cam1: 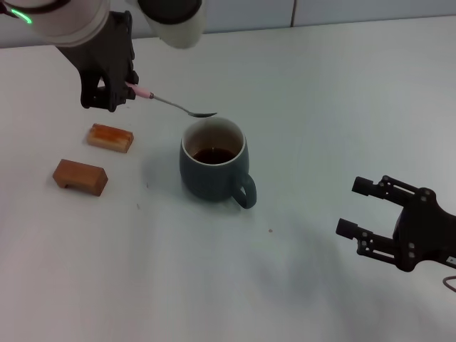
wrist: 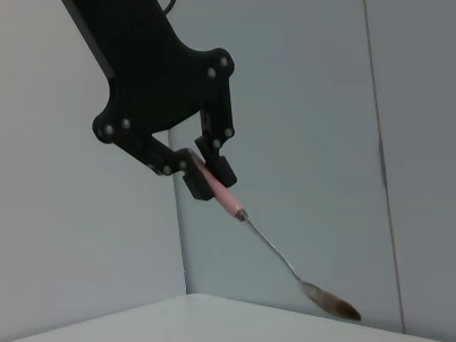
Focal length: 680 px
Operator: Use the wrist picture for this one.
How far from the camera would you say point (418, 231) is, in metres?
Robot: 0.709 m
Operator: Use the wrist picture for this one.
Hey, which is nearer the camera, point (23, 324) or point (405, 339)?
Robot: point (405, 339)
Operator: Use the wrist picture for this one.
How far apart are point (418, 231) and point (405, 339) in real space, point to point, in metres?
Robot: 0.110 m
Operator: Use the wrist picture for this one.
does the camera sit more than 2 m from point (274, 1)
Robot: no
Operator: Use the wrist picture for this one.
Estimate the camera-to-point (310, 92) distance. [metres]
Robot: 0.794 m
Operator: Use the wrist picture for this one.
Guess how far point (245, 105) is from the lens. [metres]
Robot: 0.882 m
